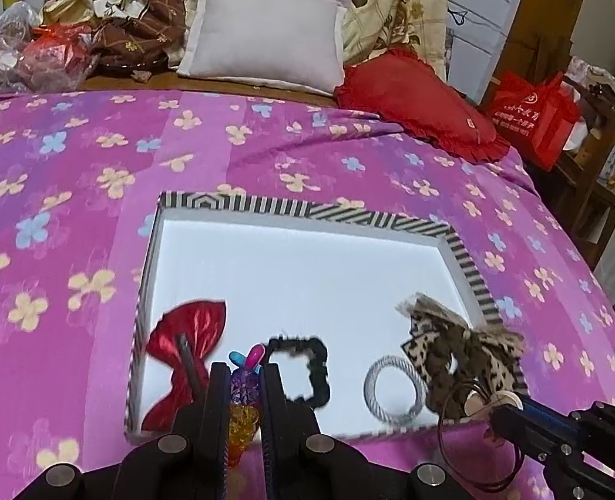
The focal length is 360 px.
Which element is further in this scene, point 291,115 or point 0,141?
point 291,115

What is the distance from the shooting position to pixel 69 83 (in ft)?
1.88

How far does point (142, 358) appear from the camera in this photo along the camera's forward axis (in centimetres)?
22.7

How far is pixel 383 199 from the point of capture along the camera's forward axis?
48.7 centimetres

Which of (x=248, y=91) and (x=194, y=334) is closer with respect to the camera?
(x=194, y=334)

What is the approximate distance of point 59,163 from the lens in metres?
0.37

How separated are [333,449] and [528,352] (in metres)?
0.40

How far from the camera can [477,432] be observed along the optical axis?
269 mm

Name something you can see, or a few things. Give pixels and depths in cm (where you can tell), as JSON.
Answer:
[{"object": "colourful bead bracelet", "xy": [243, 412]}, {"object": "leopard-print bow", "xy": [451, 359], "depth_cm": 29.7}, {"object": "red cushion", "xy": [422, 103], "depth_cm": 74.2}, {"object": "red bow", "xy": [187, 344], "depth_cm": 22.5}, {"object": "black scrunchie", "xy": [299, 376], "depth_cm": 26.2}, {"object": "grey cord ring", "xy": [396, 391]}]

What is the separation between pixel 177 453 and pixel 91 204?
1.079 ft

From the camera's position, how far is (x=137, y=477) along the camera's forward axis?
5.5 cm

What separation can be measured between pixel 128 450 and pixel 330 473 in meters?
0.19

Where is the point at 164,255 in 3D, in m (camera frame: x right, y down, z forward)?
(-0.128, 0.003, 0.308)

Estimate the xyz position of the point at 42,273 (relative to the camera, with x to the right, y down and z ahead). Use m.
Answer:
(-0.231, 0.015, 0.256)

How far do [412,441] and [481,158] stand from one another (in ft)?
2.14

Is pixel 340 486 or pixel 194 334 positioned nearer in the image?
pixel 340 486

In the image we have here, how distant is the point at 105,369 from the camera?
8.64 inches

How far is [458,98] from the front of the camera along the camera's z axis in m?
0.79
